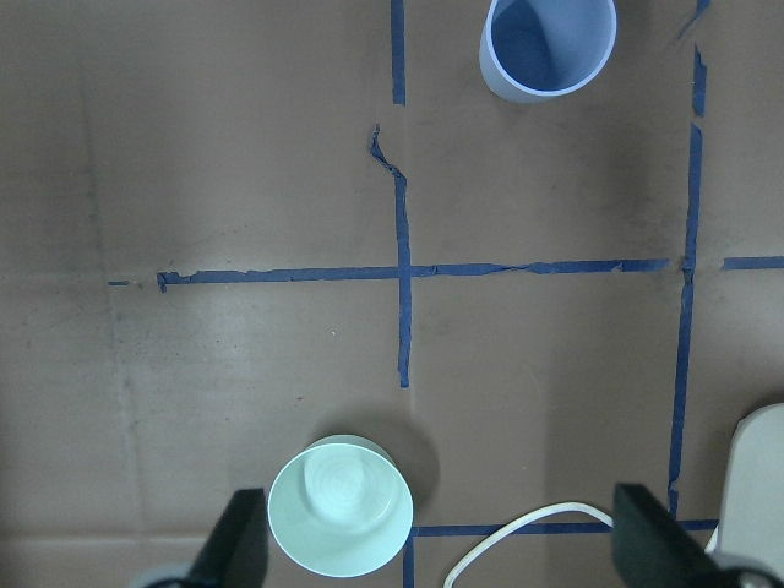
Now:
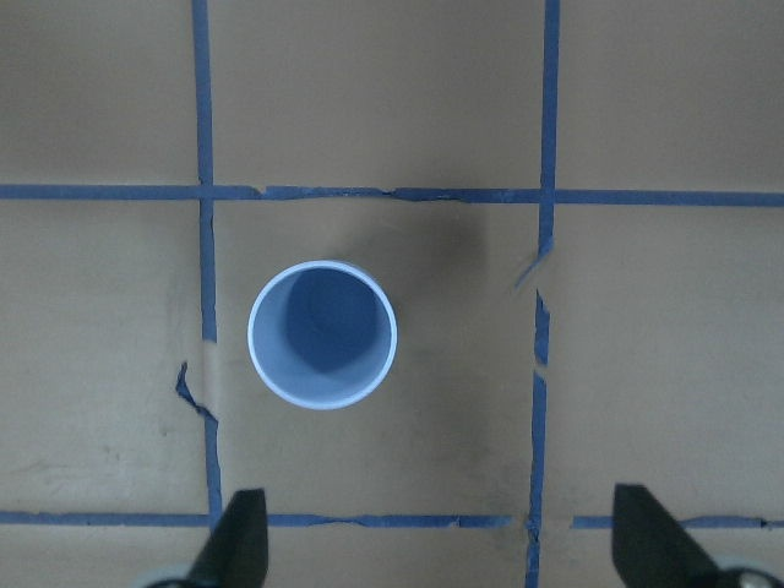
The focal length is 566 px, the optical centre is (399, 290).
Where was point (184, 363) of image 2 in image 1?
[377, 126]
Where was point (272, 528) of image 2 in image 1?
[454, 277]
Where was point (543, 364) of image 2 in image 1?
[700, 116]
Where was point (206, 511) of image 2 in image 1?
[396, 263]
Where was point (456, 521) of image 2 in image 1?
[619, 265]
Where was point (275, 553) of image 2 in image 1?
[456, 301]
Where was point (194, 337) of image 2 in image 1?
[385, 101]
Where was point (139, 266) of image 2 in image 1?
[337, 34]
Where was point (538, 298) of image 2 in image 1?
[696, 53]
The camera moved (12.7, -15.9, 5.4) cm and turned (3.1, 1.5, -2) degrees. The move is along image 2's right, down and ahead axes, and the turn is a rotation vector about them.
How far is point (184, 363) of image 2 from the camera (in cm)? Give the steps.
In image 1: (377, 126)
Lens distortion: small
With the camera's turn undone = (377, 126) rotated by (-3.1, -1.5, 2) degrees = (368, 158)
Parallax in y = 158 - 363 = -205 px
Pixels from centre = 158 - 290 = -132 px
Depth = (focal length * move down - pixels from centre * move ahead) / parallax = (566 * (-15.9) - (-132) * 5.4) / (-205) = (-8999.4 - (-712.8)) / (-205) = -8286.6 / (-205) = 40.4 cm
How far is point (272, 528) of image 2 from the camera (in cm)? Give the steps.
In image 1: (454, 277)
Lens distortion: small
With the camera's turn undone = (454, 277) rotated by (-3.1, -1.5, 2) degrees = (439, 309)
Parallax in y = 309 - 528 = -219 px
Pixels from centre = 309 - 290 = 19 px
Depth = (focal length * move down - pixels from centre * move ahead) / parallax = (566 * (-15.9) - 19 * 5.4) / (-219) = (-8999.4 - 102.6) / (-219) = -9102 / (-219) = 41.6 cm
